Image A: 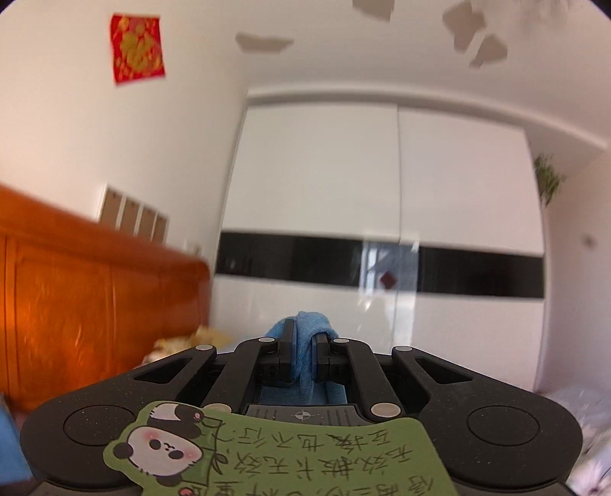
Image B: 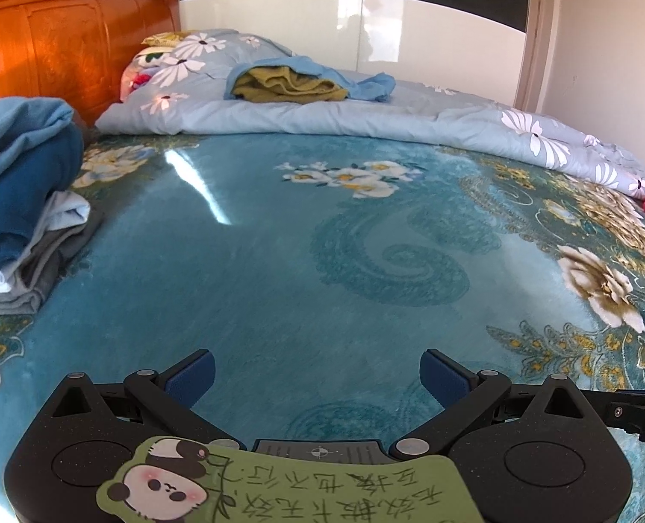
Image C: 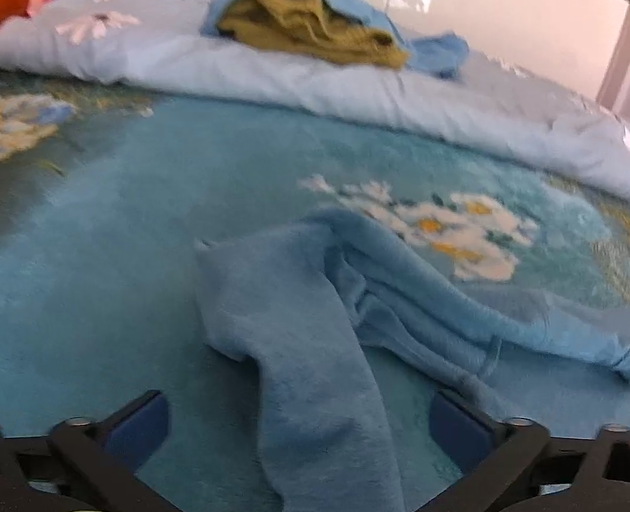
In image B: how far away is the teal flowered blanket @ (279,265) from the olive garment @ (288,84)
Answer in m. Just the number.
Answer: 0.51
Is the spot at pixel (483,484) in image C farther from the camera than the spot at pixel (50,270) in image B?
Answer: No
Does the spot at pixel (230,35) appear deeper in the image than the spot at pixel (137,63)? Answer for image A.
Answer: Yes
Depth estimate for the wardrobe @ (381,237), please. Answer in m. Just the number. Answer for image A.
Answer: 1.54
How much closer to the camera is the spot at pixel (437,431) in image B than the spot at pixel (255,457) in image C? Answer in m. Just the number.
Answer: 0.10
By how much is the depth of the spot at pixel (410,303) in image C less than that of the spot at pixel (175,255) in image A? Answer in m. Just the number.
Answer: 0.92
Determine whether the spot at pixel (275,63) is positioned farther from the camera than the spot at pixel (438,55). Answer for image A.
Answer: Yes
